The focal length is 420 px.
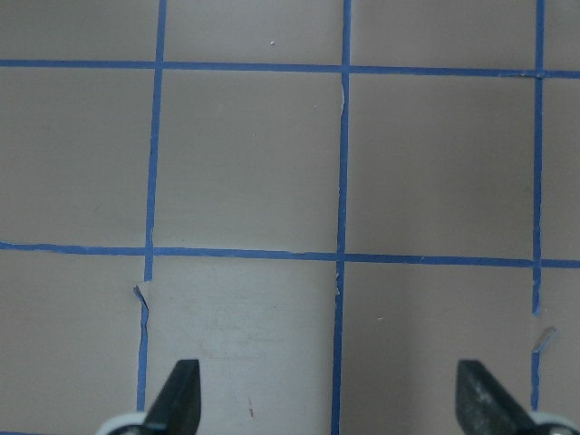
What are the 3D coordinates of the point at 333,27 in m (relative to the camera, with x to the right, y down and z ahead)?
(0.050, -0.242, 0.535)

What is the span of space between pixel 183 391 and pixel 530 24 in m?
0.602

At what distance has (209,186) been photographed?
530mm

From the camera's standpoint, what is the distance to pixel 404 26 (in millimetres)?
533

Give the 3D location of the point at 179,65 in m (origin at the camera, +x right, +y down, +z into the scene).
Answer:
(-0.147, -0.194, 0.538)

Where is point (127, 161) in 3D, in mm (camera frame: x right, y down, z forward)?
(-212, -70, 534)

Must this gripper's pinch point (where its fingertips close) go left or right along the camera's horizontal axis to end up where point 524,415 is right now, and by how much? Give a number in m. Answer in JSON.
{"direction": "right", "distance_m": 0.050}

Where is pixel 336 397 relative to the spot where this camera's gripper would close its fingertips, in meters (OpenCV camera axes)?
(0.041, 0.164, 0.354)

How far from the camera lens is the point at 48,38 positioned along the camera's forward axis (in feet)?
1.781

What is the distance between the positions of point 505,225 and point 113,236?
49.0 cm

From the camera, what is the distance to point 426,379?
514 millimetres

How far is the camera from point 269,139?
53.1 centimetres

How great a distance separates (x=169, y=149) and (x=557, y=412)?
0.580 m

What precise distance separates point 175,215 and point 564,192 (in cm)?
48.7

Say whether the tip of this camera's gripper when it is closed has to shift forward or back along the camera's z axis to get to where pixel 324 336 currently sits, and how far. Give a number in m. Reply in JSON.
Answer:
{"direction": "forward", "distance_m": 0.358}

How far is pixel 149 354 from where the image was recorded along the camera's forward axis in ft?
1.713

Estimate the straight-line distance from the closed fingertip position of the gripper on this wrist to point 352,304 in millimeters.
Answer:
368

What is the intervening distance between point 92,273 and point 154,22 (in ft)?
1.088

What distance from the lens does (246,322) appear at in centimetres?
52.1

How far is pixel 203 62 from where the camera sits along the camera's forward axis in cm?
53.8

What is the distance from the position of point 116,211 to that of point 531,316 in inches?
21.00

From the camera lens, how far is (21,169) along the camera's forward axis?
53.6 cm
